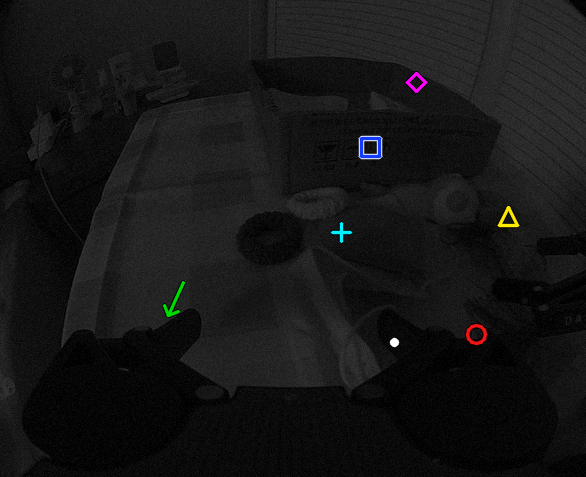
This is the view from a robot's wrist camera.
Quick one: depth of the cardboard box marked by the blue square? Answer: Depth: 0.212 m.
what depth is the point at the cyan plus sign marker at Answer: It's roughly 0.189 m from the lens.
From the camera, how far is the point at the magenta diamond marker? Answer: The camera is 0.346 m from the point at the magenta diamond marker.
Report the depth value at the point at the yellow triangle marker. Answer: Looks like 0.184 m.
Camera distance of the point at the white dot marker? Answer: The point at the white dot marker sits about 0.116 m away.
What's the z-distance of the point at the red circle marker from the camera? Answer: About 0.150 m.
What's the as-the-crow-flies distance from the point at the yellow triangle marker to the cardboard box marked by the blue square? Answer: ~0.137 m
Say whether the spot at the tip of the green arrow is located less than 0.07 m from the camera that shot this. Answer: No
